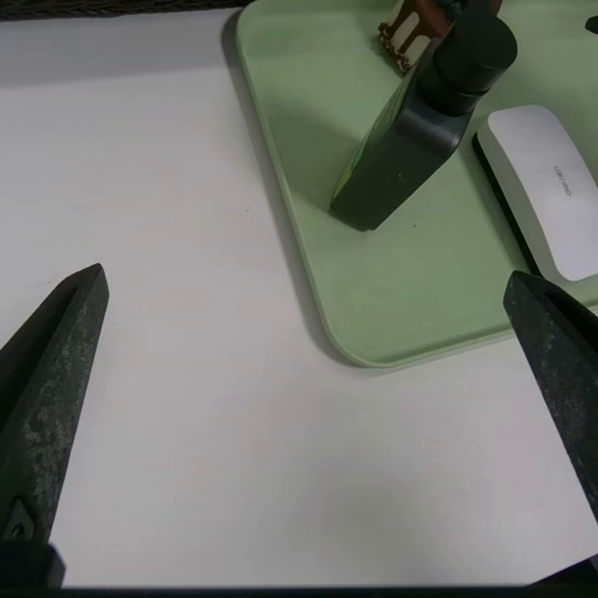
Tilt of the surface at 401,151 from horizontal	88 deg
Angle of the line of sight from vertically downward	24 deg
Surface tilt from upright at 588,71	90 deg
